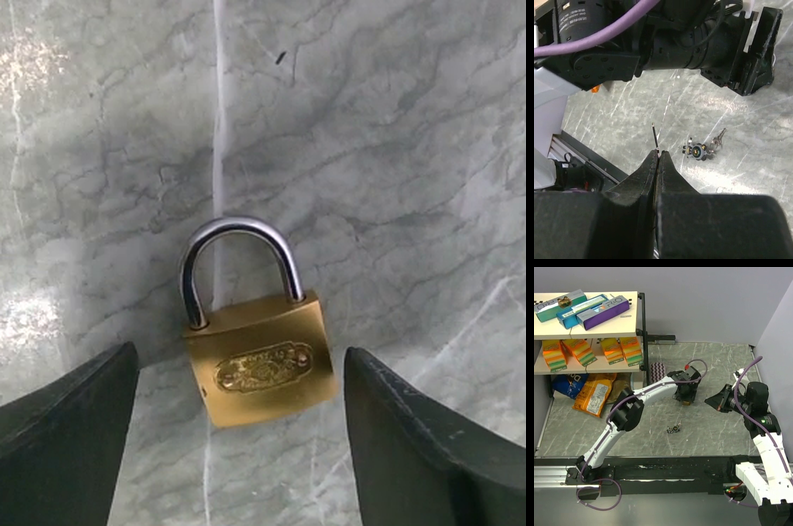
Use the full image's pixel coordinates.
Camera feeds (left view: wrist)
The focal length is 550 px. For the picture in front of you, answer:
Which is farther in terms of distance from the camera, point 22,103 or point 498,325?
point 498,325

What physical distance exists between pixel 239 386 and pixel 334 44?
89 mm

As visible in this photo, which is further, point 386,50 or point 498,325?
point 498,325

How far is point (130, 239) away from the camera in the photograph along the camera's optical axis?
140mm

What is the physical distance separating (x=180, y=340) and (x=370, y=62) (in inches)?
3.39

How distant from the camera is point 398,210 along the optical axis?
0.484 ft

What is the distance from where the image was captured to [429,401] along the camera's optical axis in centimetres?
10.3

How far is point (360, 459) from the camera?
120mm

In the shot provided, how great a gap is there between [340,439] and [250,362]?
0.05 meters

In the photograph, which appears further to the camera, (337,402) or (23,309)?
(337,402)

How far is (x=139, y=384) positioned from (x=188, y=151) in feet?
0.22

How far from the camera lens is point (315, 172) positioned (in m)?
0.14

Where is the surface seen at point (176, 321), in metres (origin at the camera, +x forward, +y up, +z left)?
(0.150, -0.016, 0.023)

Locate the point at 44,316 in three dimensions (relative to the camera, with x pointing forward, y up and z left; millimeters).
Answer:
(144, -14, 57)

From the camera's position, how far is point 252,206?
141 mm

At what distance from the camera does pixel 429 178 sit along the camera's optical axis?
0.15m

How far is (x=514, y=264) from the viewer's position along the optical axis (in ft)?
0.52
